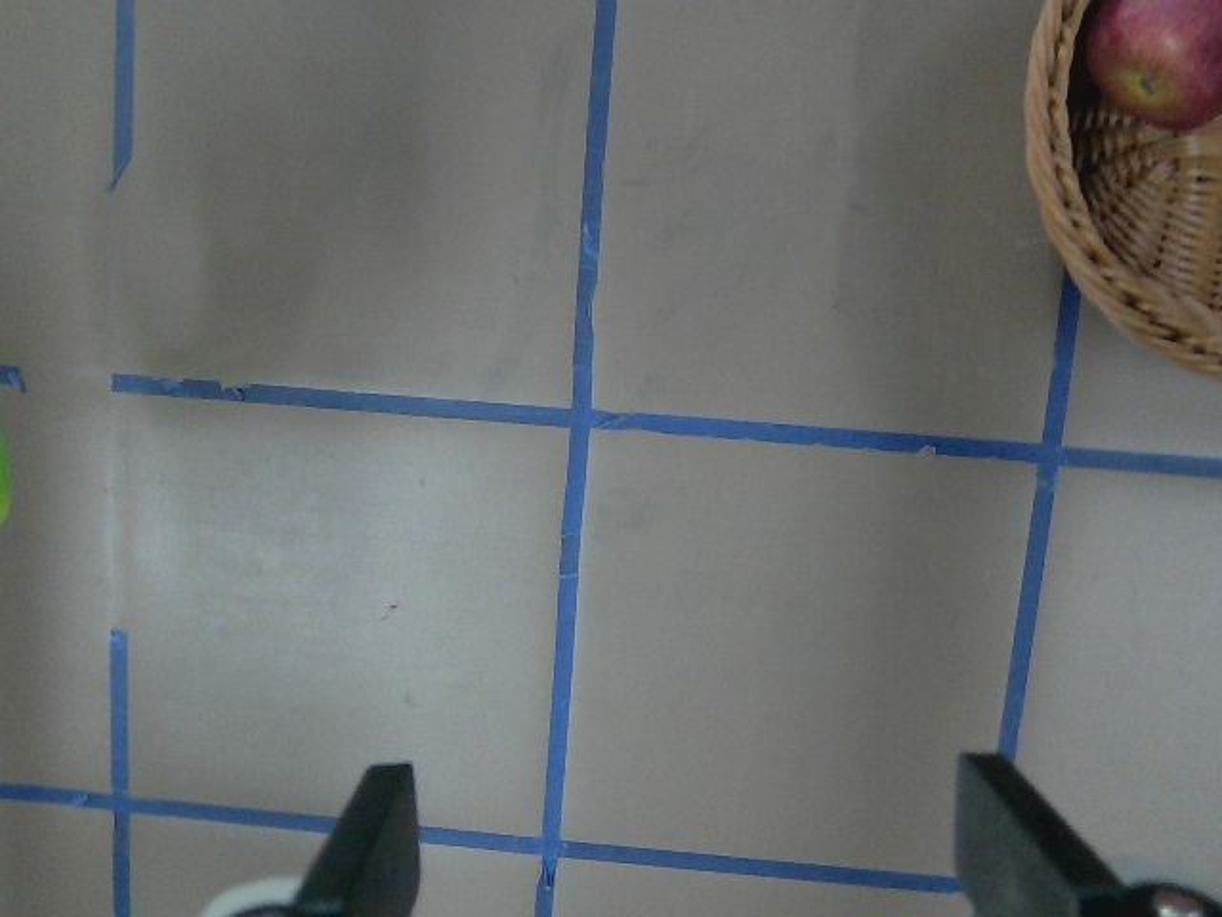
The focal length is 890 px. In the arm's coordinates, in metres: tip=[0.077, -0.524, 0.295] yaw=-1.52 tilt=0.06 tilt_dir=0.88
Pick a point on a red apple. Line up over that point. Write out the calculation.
Red apple: at (1152, 48)
Spot straight below the gripper: (664, 527)
Gap right in the picture ≈ 0.191 m
Gap up in the picture ≈ 0.201 m
Picture right, in the arm's axes = (cos(yaw), sin(yaw)) = (cos(-1.52), sin(-1.52)) = (0.051, -0.999)
Picture up, in the arm's axes = (-sin(yaw), cos(yaw)) = (0.999, 0.051)
Move = gap right × picture right + gap up × picture up = 0.191 × (0.051, -0.999) + 0.201 × (0.999, 0.051) = (0.211, -0.181) m
New position = tip + move = (0.077, -0.524) + (0.211, -0.181) = (0.288, -0.705) m
Length of the move = √(0.211² + (-0.181)²) = 0.278 m
Lined up already (within 0.02 m)? 0.278 ≥ 0.02, so no
